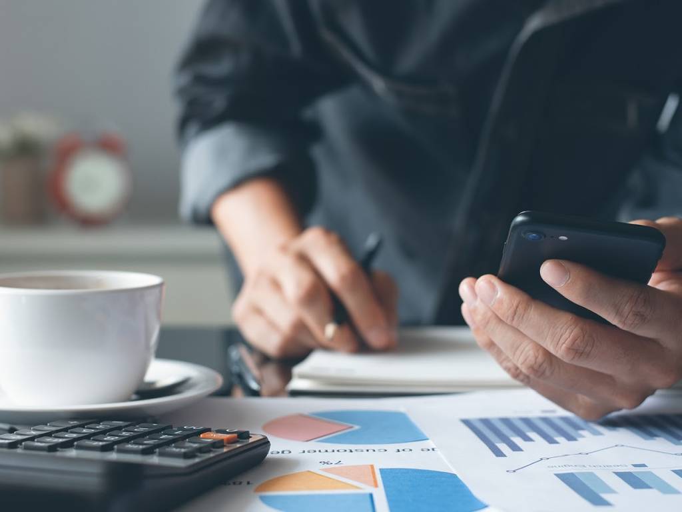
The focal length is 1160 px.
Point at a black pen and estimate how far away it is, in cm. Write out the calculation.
Position in the image: (367, 269)
Edge pixels: (328, 340), (377, 233)
Size in pixels = √((377 − 328)² + (340 − 233)²) = 118 px
True size ≈ 7.5 cm
Depth = focal length × true size ÷ size in pixels = 1160 × 7.5 ÷ 118 = 73.7 cm
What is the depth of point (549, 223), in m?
0.50
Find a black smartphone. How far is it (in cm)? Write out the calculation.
Position in the image: (577, 249)
Edge pixels: (503, 255), (663, 247)
Size in pixels = √((663 − 503)² + (255 − 247)²) = 160 px
True size ≈ 7.0 cm
Depth = focal length × true size ÷ size in pixels = 1160 × 7.0 ÷ 160 = 50.8 cm
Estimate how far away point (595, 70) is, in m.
0.88
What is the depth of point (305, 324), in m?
0.70
